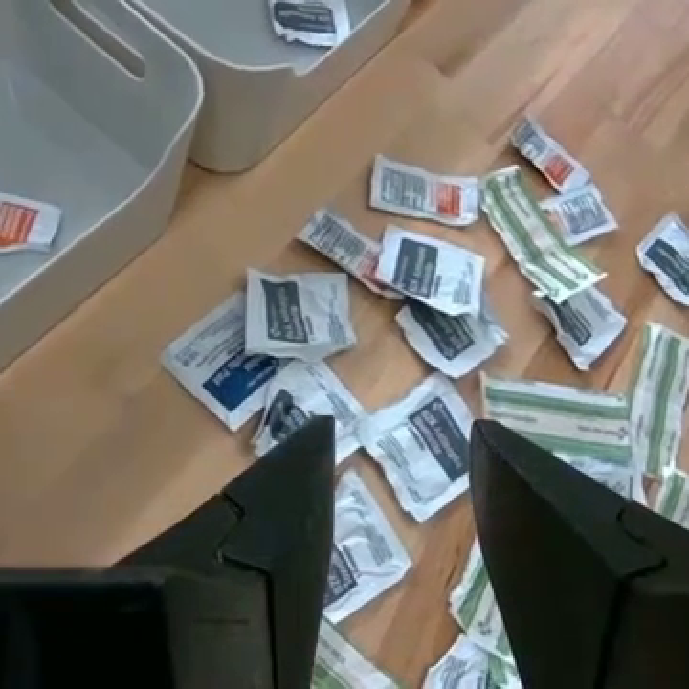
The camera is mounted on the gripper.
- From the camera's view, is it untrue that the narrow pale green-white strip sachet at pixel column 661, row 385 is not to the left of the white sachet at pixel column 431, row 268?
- no
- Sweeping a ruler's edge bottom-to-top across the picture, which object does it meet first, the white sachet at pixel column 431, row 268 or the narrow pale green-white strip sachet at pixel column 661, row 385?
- the narrow pale green-white strip sachet
